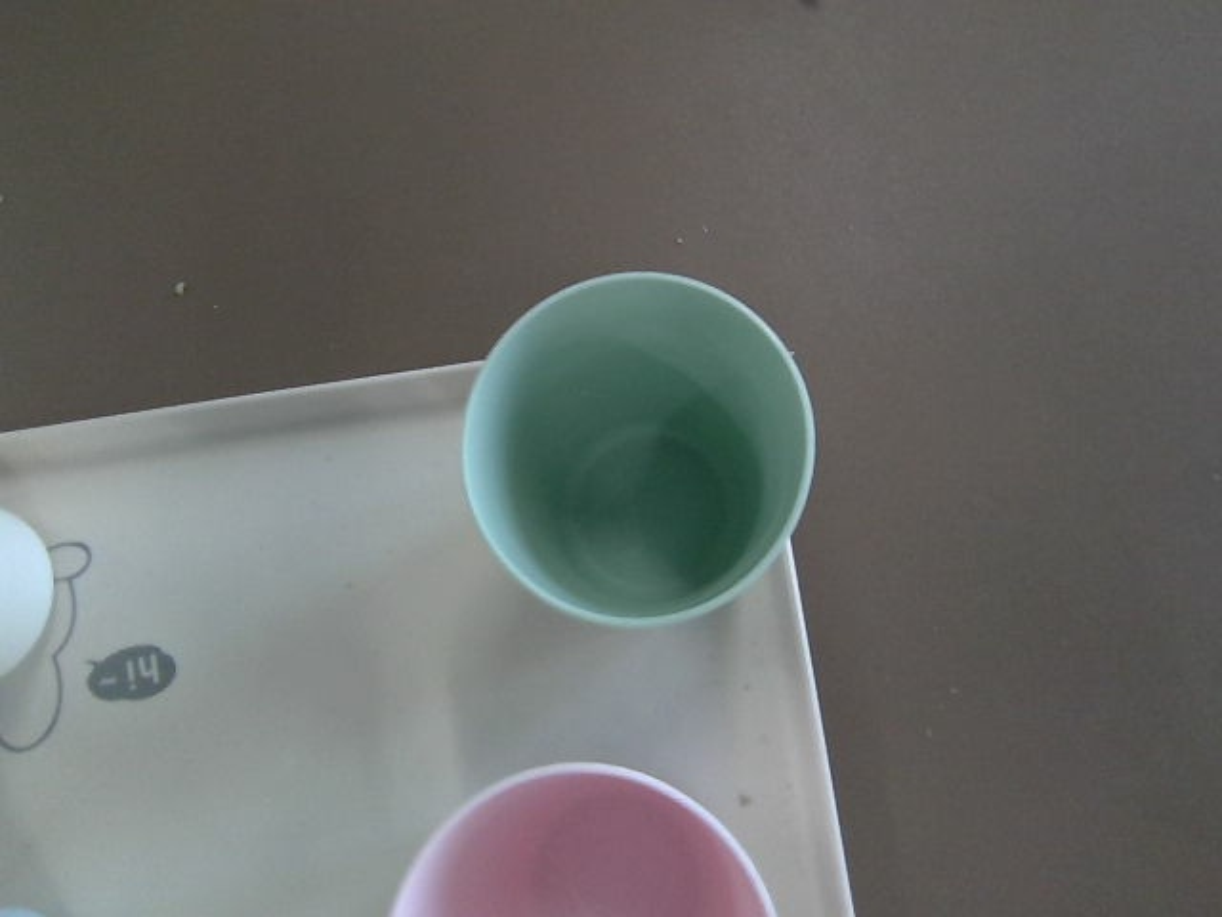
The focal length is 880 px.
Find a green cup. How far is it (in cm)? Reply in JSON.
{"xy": [638, 438], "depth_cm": 26.6}
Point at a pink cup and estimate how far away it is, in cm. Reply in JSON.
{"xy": [566, 839], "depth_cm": 23.1}
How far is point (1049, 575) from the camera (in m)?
0.254
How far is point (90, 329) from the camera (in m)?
0.301
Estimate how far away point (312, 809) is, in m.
0.257
